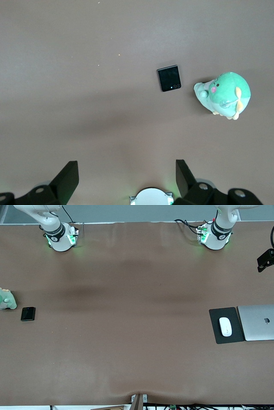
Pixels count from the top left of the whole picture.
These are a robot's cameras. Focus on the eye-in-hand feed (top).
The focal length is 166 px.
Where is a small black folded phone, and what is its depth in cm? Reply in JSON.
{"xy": [169, 78], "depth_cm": 58.7}
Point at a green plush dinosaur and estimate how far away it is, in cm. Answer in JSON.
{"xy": [222, 94], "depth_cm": 43.8}
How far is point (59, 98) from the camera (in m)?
0.621
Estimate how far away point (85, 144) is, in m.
0.665
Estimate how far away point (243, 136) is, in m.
0.641
